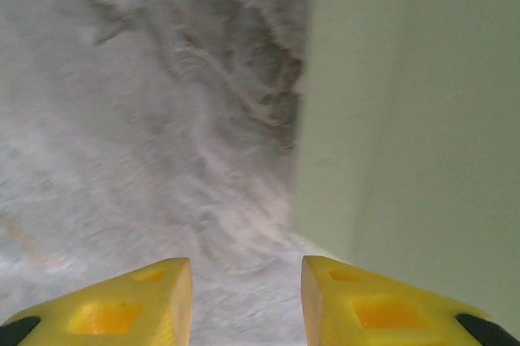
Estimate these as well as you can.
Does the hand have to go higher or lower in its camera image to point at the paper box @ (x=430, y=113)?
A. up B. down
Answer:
A. up
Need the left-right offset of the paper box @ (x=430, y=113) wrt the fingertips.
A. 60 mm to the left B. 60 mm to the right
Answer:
B. 60 mm to the right
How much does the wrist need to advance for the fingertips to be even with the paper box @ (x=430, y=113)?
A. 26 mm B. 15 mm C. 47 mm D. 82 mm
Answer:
C. 47 mm
